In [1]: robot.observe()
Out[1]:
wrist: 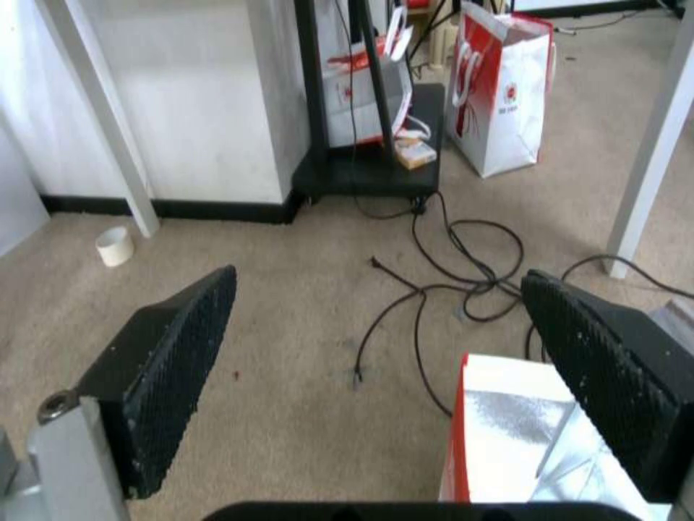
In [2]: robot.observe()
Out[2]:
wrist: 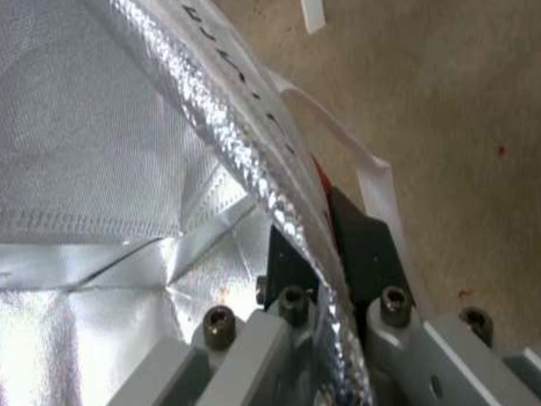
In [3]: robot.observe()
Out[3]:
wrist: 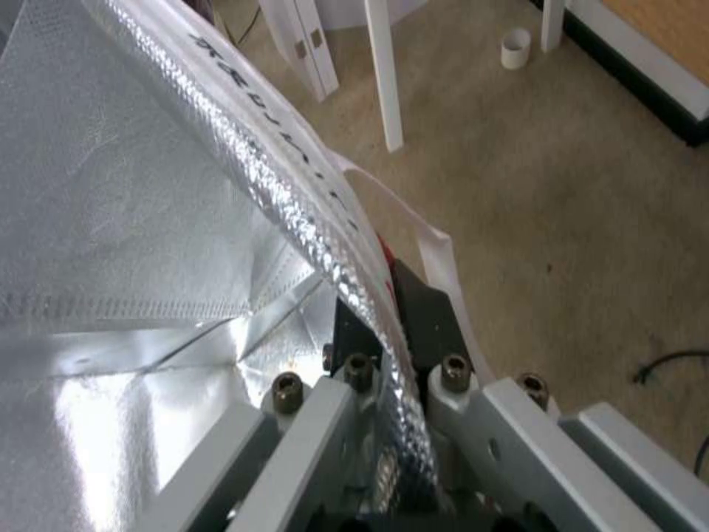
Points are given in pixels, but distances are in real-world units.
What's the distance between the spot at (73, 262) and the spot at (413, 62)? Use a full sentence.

Between the spot at (73, 262) and the spot at (413, 62), the distance is 49.6 in.

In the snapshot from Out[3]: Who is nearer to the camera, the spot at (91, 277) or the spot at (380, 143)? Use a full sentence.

When the spot at (91, 277) and the spot at (380, 143) are compared by distance to the camera, the closer is the spot at (91, 277).

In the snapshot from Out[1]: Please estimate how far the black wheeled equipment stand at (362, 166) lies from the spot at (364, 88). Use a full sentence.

The vector from the black wheeled equipment stand at (362, 166) to the spot at (364, 88) has a length of 6.4 in.

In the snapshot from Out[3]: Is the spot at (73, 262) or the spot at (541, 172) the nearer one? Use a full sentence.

Between the spot at (73, 262) and the spot at (541, 172), the one more in the foreground is the spot at (73, 262).

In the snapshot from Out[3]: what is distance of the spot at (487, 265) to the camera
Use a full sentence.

Measured from the camera, the spot at (487, 265) is 35.1 in away.

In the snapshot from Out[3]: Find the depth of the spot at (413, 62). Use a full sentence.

In camera coordinates, the spot at (413, 62) has a depth of 49.3 in.

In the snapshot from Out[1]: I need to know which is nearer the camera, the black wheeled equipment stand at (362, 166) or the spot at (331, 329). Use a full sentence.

Looking at the black wheeled equipment stand at (362, 166) and the spot at (331, 329), what sits nearer the lens is the spot at (331, 329).

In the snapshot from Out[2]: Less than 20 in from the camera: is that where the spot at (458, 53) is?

Nope

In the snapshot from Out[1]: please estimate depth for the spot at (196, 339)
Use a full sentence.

The distance from the camera to the spot at (196, 339) is 3.6 in.

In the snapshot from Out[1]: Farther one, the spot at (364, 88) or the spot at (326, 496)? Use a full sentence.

Of the spot at (364, 88) and the spot at (326, 496), the more distant from the viewpoint is the spot at (364, 88).

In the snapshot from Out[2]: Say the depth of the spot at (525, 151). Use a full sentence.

The z-distance from the camera to the spot at (525, 151) is 26.8 in.

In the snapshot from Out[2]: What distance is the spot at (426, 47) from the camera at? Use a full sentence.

Measured from the camera, the spot at (426, 47) is 33.6 in away.

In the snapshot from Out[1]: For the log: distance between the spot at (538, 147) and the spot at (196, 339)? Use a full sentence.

The distance of the spot at (538, 147) from the spot at (196, 339) is about 49.2 in.

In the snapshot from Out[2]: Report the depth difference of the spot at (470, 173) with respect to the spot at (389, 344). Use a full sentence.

How much farther the spot at (470, 173) is than the spot at (389, 344) from the camera: 24.3 in.

